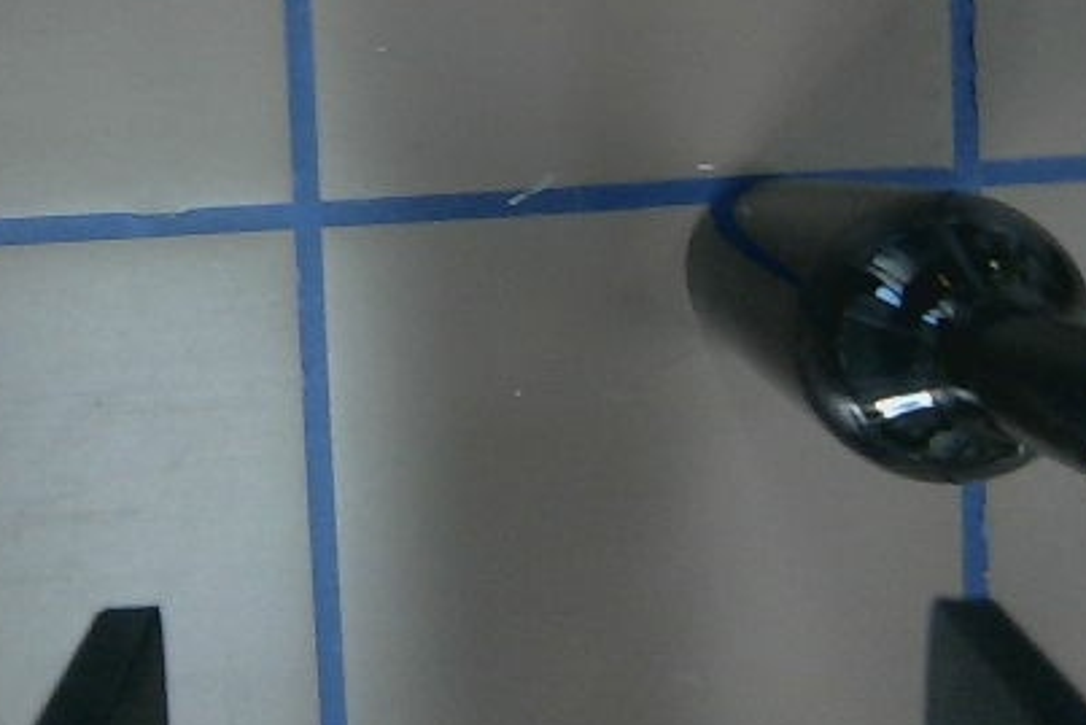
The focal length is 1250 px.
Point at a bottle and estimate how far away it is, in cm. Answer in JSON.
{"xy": [928, 313], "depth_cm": 28.9}
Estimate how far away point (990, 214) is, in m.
0.30
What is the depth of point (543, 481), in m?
0.46
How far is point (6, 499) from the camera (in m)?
0.46
